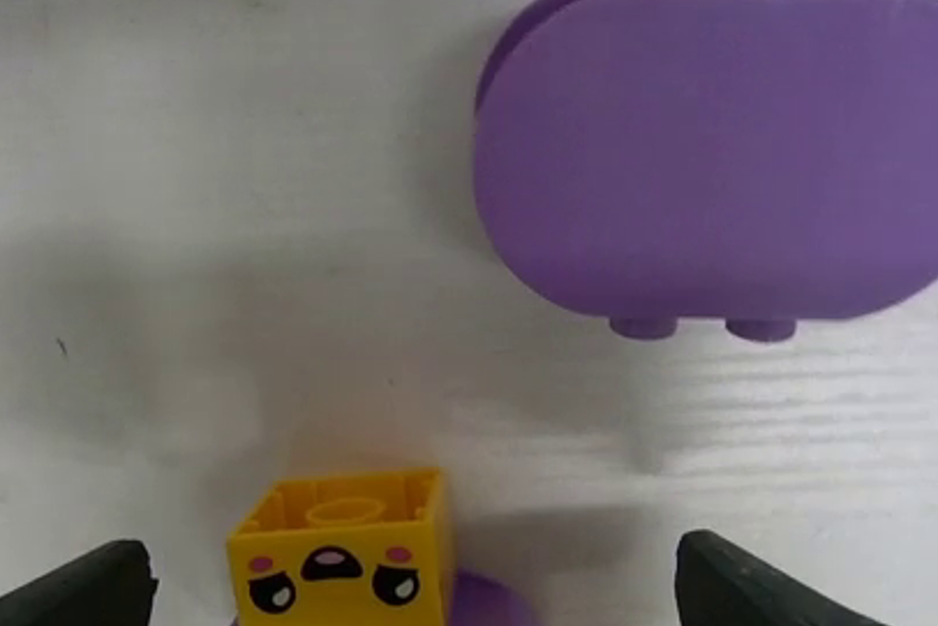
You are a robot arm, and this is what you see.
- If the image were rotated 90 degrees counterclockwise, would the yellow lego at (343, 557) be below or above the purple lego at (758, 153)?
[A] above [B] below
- [B]
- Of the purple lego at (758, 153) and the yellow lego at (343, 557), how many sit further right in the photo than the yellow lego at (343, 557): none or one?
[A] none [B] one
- [B]
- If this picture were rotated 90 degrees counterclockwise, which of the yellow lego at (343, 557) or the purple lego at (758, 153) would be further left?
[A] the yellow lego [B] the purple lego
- [B]
